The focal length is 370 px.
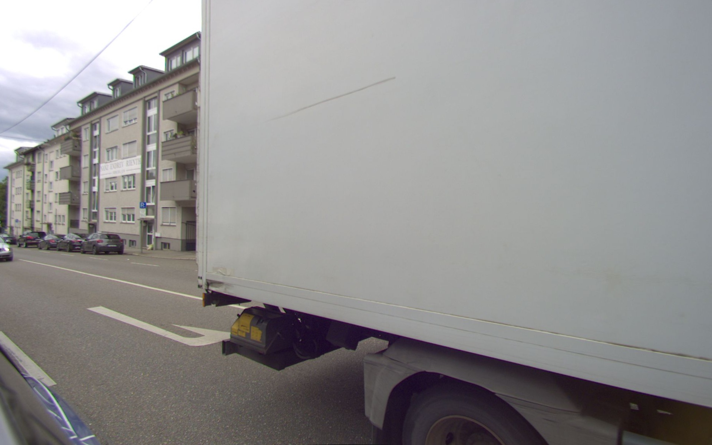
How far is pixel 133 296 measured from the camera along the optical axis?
8137 mm

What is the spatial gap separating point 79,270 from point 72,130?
37024mm

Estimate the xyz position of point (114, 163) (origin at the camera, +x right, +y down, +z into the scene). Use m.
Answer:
(-21.58, -5.16, 33.81)

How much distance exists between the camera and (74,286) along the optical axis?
9.79 metres

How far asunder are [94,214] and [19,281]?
104ft

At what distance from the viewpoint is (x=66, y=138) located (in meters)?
42.6

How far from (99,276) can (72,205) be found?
117ft

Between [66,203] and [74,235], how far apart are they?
366 centimetres

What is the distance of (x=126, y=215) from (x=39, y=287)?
82.7 ft

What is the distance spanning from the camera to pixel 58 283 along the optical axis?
416 inches

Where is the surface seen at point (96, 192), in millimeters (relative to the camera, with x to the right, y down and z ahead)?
(-25564, -2833, 37248)

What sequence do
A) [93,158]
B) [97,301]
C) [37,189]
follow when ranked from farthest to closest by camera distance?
1. [37,189]
2. [93,158]
3. [97,301]

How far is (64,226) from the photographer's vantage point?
141 ft

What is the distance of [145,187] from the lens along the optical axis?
2990cm

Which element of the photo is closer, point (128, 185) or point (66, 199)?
point (128, 185)

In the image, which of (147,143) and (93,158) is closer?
(147,143)

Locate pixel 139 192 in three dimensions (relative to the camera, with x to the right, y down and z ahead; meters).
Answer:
(-17.19, -2.30, 30.18)

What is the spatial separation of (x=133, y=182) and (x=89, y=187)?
10.6 m

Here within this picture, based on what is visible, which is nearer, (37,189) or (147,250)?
(147,250)

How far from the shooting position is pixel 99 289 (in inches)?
364

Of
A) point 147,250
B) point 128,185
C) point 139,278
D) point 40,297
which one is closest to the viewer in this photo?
point 40,297

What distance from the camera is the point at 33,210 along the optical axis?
54416 millimetres

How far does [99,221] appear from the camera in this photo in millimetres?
35999
